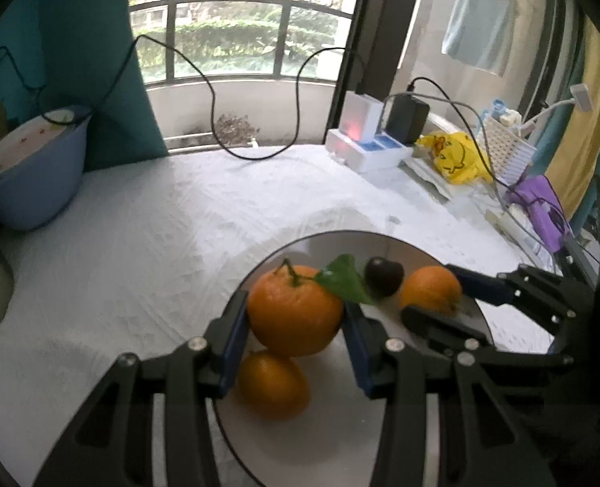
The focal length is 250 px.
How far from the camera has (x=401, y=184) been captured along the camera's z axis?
0.27 metres

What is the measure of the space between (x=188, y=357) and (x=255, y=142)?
5.588 ft

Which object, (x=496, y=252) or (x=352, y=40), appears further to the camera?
(x=352, y=40)

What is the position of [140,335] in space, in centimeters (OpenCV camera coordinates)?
(-9.4, 5.5, 11.5)

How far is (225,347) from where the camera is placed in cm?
7.6

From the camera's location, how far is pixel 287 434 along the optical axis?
0.309 ft

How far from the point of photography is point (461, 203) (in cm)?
27.6

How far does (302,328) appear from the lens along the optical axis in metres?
0.09

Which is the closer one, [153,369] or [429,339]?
[153,369]

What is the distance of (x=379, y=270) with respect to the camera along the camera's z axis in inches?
5.83

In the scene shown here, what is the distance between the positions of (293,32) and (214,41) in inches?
21.55

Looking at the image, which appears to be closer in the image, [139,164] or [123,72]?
[123,72]

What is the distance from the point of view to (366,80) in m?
0.30

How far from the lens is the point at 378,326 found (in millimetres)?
89

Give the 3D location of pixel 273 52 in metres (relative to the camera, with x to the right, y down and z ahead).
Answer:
(-0.171, -1.321, 1.317)

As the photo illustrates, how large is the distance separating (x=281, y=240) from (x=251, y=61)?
1709 mm

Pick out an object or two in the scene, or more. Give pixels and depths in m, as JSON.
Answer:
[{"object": "grey plate", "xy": [315, 439], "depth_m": 0.095}, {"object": "leafy orange", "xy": [295, 311], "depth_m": 0.092}]

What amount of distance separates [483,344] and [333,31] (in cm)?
201.1
